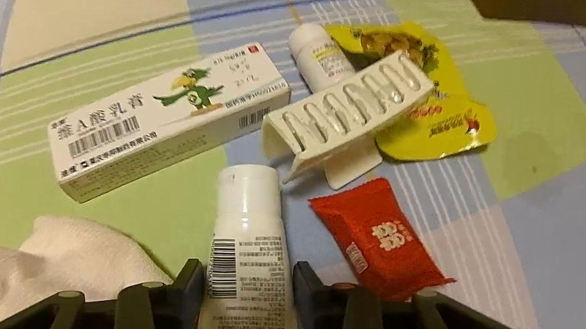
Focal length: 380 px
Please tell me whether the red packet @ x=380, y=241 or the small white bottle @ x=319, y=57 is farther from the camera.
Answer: small white bottle
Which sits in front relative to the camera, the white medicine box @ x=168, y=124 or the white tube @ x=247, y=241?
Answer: white tube
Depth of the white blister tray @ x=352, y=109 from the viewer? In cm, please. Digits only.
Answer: 16.6
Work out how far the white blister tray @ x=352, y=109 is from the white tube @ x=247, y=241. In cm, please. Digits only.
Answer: 7.5
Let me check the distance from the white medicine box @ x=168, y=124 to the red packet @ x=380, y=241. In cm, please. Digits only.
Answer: 11.3
